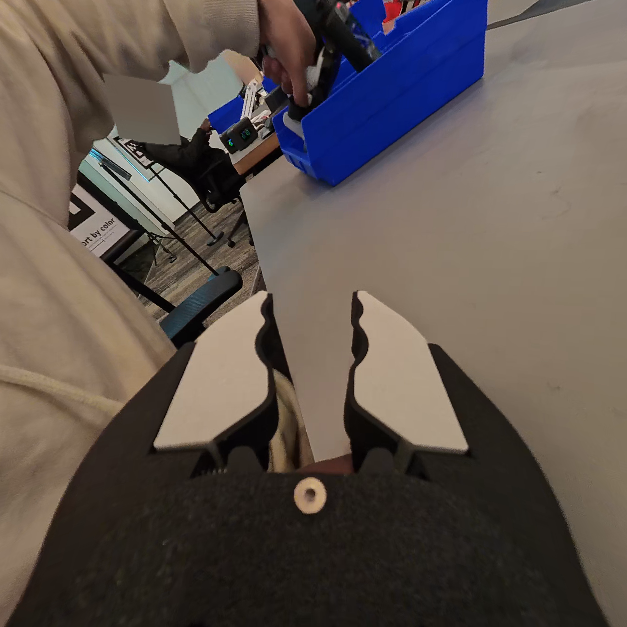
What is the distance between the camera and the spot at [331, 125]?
354 mm
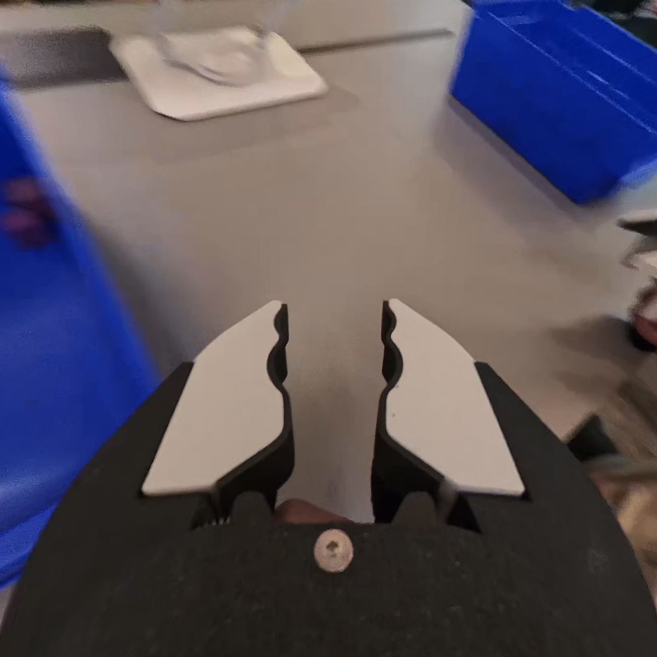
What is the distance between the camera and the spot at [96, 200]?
306 mm
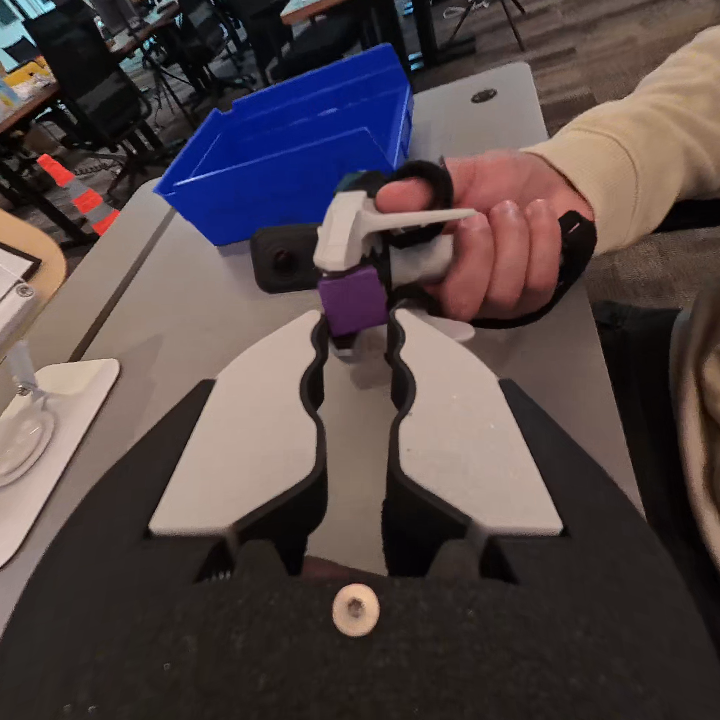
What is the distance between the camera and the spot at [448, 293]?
201 mm
